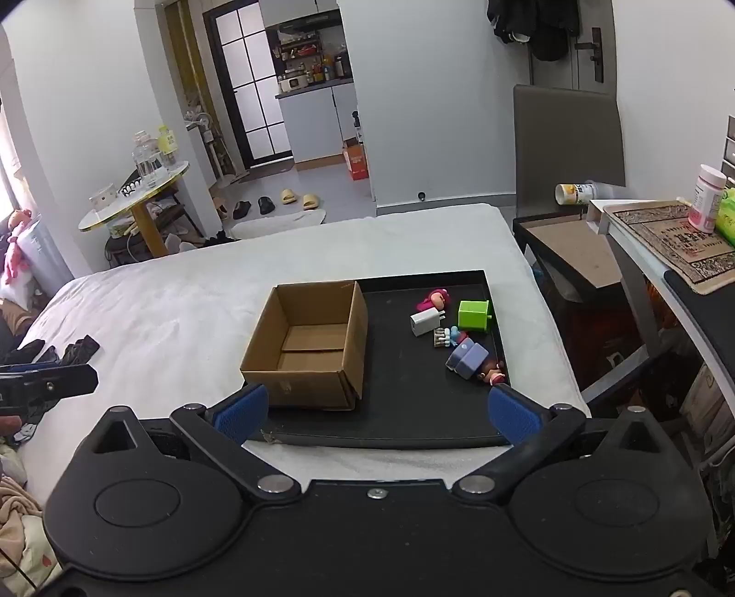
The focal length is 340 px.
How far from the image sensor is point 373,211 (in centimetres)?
184.6

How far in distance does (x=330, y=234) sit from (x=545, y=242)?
1.701 ft

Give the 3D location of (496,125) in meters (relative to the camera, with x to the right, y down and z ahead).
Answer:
(0.569, -0.858, 1.425)

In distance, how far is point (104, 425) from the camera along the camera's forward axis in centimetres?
6.3

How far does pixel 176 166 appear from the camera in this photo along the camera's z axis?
102.6 centimetres

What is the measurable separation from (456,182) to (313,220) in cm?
80.1

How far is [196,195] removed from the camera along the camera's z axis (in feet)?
5.587

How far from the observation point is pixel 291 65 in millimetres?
2342

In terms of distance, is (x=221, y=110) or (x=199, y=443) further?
(x=221, y=110)

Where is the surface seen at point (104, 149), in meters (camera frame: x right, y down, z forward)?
(-1.610, -0.906, 1.375)

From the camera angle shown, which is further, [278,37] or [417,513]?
[278,37]

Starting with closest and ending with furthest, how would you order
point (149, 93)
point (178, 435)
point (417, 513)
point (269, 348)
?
point (417, 513) → point (178, 435) → point (269, 348) → point (149, 93)

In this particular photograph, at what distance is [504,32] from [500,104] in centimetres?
39.5

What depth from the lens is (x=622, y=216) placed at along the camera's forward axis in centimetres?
33.5

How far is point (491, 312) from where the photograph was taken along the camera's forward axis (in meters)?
0.513

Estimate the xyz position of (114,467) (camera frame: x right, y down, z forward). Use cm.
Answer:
(-5.3, 3.3, 4.8)

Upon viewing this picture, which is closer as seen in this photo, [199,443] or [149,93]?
[199,443]

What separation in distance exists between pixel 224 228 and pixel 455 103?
155.2cm

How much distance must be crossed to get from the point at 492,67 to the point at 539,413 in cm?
166.8

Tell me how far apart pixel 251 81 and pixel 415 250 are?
112.61 inches

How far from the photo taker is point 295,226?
1.810 m

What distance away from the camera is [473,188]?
5.432 feet

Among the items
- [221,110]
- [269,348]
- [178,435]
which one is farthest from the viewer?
[221,110]
